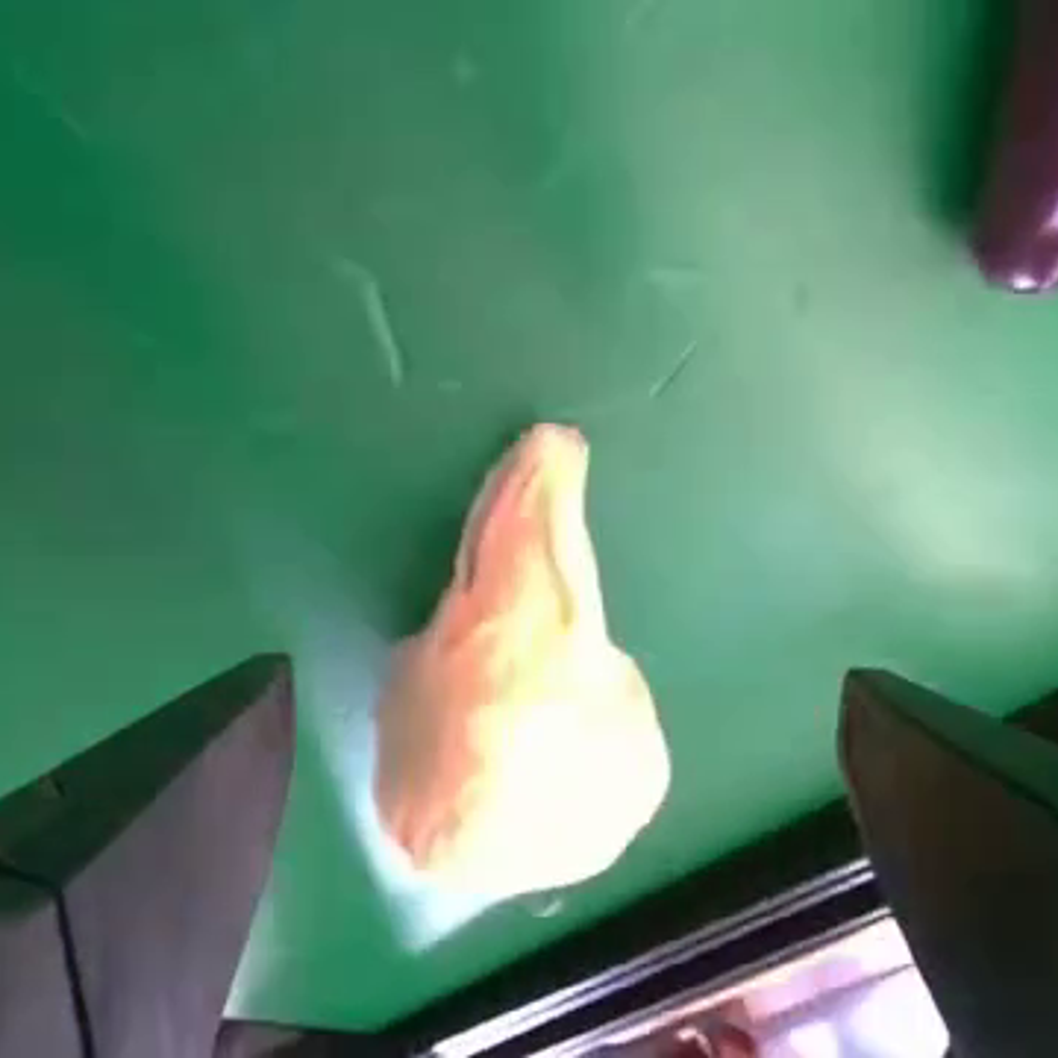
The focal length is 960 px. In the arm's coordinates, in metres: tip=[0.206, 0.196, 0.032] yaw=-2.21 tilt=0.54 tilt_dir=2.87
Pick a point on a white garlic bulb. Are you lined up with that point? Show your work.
White garlic bulb: pixel (515, 692)
Going straight down, the gripper lands at: (540, 564)
Offset right in the picture ~ -0.005 m
Offset up in the picture ~ -0.011 m
Picture right, in the arm's axes = (cos(yaw), sin(yaw)) = (cos(-2.21), sin(-2.21)) = (-0.597, -0.803)
Picture up, in the arm's axes = (-sin(yaw), cos(yaw)) = (0.803, -0.597)
Move = offset right * picture right + offset up * picture up = -0.005 * (-0.597, -0.803) + (-0.011) * (0.803, -0.597) = (-0.006, 0.011) m
New position = tip + move = (0.206, 0.196) + (-0.006, 0.011) = (0.200, 0.207) m
Length of the move = sqrt((-0.006)**2 + 0.011**2) = 0.013 m
Lined up (within 0.02 m)? 0.013 < 0.02, so yes
